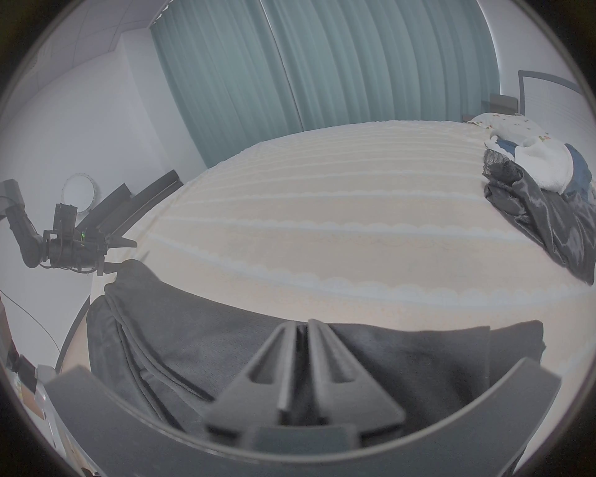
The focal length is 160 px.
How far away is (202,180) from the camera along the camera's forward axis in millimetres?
679

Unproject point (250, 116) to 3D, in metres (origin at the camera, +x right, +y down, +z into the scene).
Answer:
(-0.483, -1.235, 1.350)

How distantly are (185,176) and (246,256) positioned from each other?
8.028 feet

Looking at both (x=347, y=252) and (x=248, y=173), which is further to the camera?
(x=248, y=173)

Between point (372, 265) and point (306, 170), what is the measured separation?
28.4 cm

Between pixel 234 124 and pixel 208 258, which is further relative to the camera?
pixel 234 124

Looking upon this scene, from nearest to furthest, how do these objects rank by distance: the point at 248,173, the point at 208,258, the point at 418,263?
the point at 418,263
the point at 208,258
the point at 248,173

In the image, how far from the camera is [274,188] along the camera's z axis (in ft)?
1.06

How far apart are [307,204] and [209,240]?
0.17 meters

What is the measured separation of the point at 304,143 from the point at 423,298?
0.69m

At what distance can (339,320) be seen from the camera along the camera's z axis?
0.11m

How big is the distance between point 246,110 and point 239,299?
1.84m

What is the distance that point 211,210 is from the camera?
1.120 ft

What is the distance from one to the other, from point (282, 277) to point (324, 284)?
42 millimetres

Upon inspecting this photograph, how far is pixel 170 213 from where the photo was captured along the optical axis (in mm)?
463

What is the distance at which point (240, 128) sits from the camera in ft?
4.88

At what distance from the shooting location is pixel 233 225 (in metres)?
0.26

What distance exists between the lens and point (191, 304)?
140mm

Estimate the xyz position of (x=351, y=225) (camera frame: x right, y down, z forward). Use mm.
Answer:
(62, -15, 180)

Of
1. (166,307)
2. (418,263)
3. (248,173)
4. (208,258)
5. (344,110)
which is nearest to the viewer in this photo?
(418,263)

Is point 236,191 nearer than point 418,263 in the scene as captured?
No

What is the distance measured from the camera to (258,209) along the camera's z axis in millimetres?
274

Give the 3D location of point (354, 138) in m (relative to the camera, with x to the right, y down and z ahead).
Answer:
(0.205, -0.364, 0.508)
